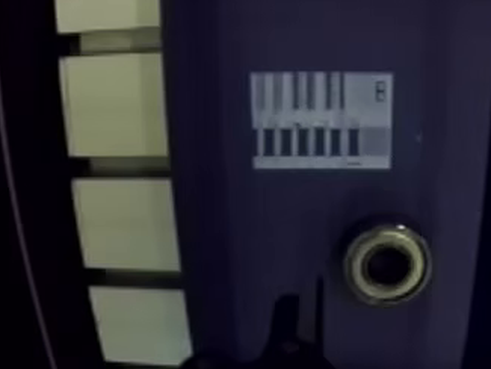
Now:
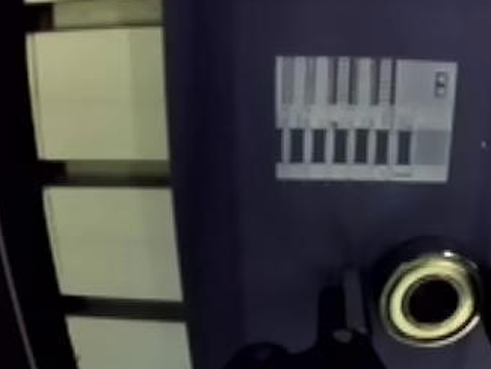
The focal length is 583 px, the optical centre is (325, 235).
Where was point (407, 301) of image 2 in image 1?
[365, 267]
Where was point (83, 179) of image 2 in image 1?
[104, 172]
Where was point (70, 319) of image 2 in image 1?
[92, 289]
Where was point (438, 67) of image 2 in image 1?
[378, 77]
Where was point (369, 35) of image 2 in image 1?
[325, 52]
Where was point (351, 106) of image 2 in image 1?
[310, 110]
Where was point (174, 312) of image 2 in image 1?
[175, 282]
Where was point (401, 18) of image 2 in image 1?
[346, 40]
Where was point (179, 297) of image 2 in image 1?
[178, 269]
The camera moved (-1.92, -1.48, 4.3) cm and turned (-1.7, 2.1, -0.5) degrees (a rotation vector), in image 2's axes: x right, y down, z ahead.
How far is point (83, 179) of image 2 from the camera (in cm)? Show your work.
Match in image 1: (104, 172)
Lens distortion: too large to triangulate
Depth by eye ≈ 17.5 cm
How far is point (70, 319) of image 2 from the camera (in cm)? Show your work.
Match in image 1: (92, 289)
Lens distortion: too large to triangulate
Depth by eye ≈ 19.3 cm
